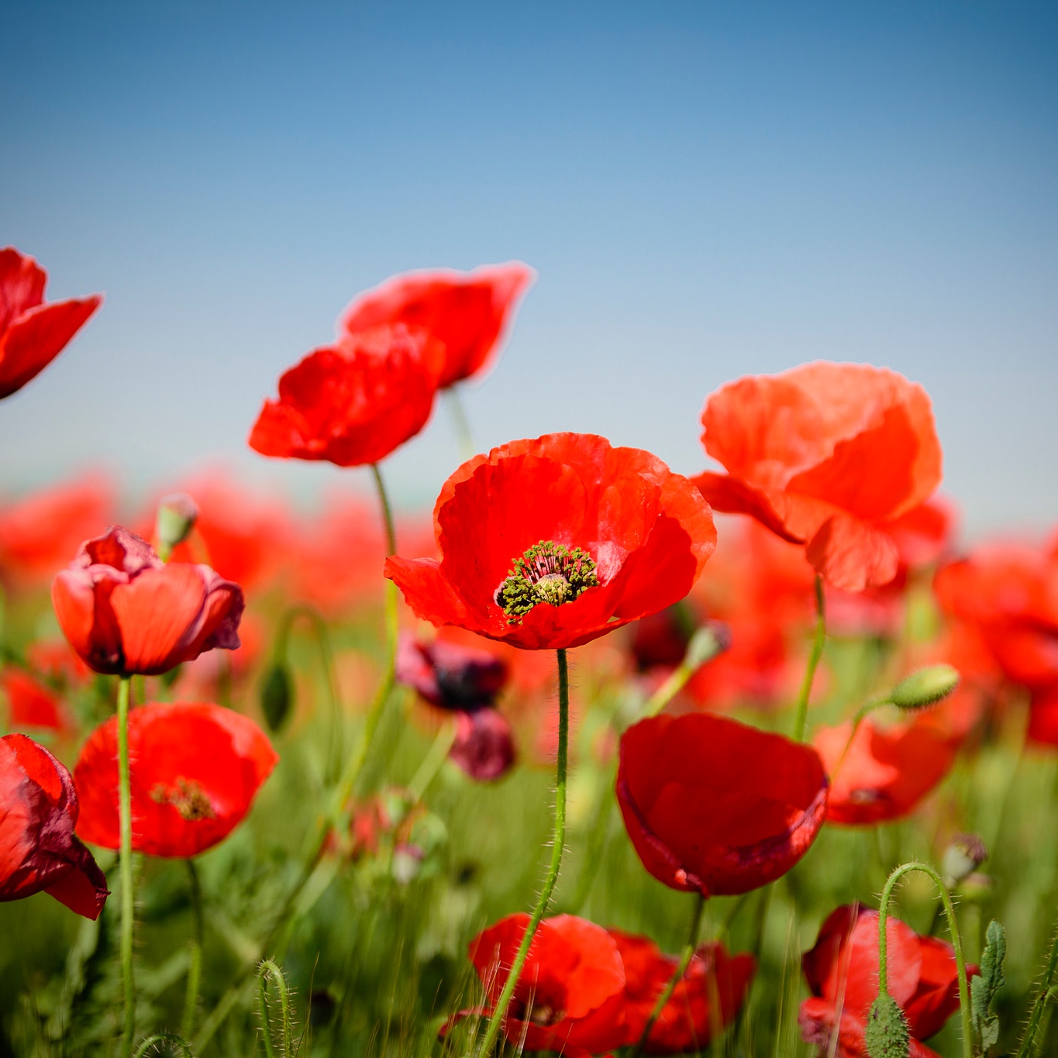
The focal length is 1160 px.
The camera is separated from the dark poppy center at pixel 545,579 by 26 cm.
